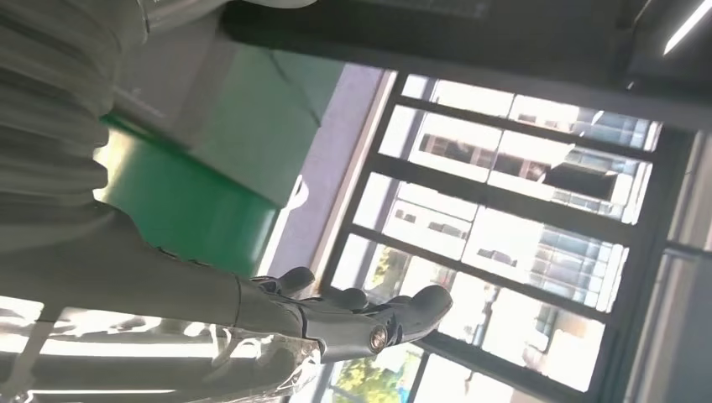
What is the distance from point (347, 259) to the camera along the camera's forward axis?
310.8cm

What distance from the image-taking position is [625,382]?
2249mm

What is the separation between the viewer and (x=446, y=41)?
32.5 centimetres

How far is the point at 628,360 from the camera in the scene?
2.249 meters

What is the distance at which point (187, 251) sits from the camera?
0.599 m

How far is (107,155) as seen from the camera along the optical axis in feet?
1.397

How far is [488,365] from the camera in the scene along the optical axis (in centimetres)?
259.1

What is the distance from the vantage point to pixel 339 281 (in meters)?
3.075

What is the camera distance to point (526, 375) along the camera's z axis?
98.76 inches
